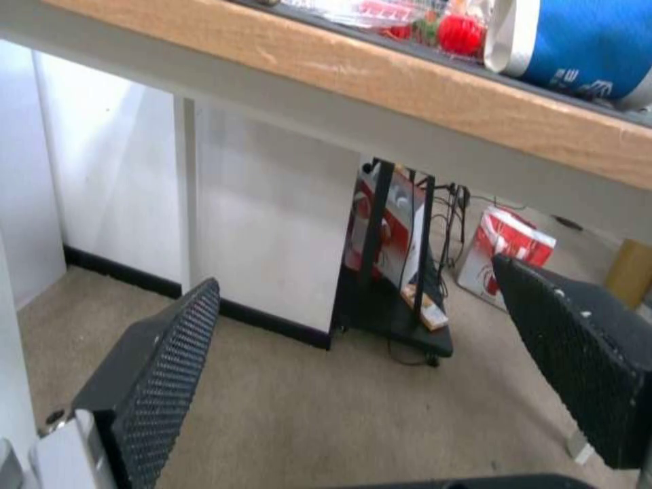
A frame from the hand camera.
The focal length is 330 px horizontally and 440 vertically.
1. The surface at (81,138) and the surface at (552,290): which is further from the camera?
The surface at (81,138), by depth.
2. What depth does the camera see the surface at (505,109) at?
Around 16.8 centimeters.
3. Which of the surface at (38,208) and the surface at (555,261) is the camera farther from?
My answer is the surface at (555,261).
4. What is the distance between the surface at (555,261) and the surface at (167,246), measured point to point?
About 216.3 centimeters.
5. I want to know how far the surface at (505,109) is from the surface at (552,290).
The distance is about 10.6 centimeters.
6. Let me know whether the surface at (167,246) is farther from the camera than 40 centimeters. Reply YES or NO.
YES.
